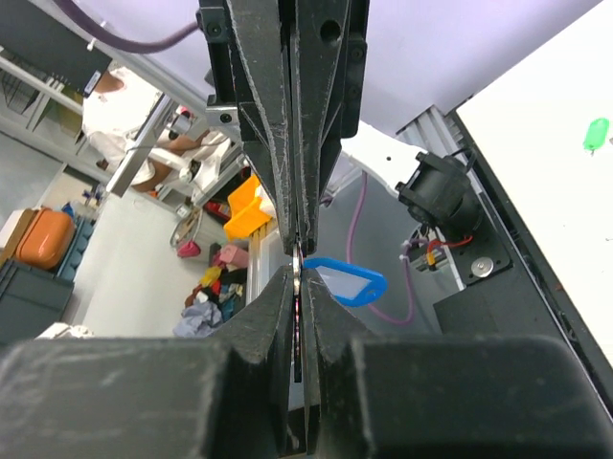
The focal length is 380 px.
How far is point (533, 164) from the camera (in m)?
0.530
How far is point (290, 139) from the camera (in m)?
0.139
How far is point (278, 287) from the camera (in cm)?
11.7
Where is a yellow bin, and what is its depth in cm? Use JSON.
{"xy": [247, 219], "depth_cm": 100.6}
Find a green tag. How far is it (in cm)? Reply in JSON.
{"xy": [595, 141], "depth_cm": 48.1}
